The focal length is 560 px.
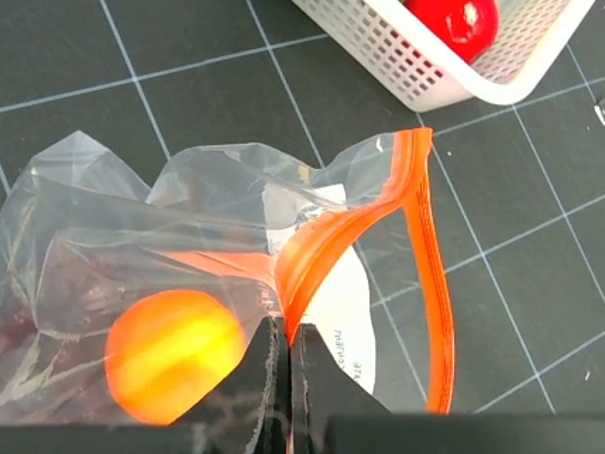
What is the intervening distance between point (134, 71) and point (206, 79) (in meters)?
0.051

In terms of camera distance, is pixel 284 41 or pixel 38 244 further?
pixel 284 41

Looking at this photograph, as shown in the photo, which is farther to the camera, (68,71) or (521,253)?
(521,253)

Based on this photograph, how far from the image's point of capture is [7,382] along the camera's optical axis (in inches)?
12.45

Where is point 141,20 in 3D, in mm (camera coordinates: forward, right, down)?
(413, -117, -150)

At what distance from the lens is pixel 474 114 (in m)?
0.498

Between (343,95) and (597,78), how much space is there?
291mm

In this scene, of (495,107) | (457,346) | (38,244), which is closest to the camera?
(38,244)

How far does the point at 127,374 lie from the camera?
0.960ft

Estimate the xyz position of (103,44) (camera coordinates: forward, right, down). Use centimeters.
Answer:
(39.7, -14.0, -12.8)

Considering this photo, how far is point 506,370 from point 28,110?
40.0cm

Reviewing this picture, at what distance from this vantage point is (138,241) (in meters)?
0.362

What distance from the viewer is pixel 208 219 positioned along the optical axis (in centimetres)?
38.0

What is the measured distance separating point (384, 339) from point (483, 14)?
0.253m

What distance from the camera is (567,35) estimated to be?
406 millimetres

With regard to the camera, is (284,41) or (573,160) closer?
(284,41)

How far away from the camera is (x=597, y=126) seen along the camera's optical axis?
1.800 feet

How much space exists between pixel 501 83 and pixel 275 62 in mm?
170

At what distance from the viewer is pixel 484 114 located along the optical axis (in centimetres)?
50.2

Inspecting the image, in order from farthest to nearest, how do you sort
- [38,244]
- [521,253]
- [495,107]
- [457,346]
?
[495,107] > [521,253] > [457,346] > [38,244]

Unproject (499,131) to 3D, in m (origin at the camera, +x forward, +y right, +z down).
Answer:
(0.502, 0.177, -0.085)

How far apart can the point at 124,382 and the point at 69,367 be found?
0.056 m

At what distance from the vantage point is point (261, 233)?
0.384m
